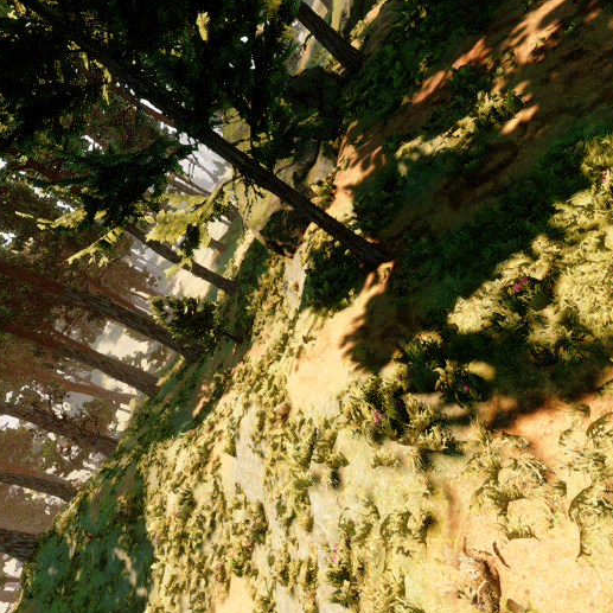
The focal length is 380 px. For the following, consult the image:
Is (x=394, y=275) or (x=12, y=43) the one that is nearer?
(x=12, y=43)

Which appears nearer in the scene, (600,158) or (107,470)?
(600,158)

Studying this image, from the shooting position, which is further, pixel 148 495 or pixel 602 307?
pixel 148 495

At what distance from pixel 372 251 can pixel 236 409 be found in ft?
17.9

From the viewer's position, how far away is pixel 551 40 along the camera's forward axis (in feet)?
17.8

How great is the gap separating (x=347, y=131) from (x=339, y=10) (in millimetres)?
14997

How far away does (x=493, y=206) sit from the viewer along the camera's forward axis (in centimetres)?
528

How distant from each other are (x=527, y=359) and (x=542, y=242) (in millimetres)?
1460

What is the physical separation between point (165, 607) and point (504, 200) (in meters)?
11.4

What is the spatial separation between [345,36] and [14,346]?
62442 mm

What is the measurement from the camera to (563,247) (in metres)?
4.00

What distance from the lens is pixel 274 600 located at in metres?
7.11

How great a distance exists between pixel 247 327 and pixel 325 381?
8.89 metres

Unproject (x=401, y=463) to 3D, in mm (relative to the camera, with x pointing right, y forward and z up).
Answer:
(935, 3813, -1511)

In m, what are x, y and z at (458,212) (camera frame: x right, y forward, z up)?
(2.43, 5.89, 1.51)

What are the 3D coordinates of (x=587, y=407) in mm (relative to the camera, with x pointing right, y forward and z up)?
(2297, 3098, -810)

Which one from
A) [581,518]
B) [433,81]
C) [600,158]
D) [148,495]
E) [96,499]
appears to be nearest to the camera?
[581,518]

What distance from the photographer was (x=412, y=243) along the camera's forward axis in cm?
621

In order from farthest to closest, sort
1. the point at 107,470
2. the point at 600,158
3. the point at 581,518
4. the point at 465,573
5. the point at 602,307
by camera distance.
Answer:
the point at 107,470
the point at 600,158
the point at 602,307
the point at 465,573
the point at 581,518

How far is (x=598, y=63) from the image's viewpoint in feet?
15.5

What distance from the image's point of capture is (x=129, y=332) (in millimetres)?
72732

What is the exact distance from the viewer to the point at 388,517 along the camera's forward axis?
145 inches

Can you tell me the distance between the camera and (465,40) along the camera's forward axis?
294 inches
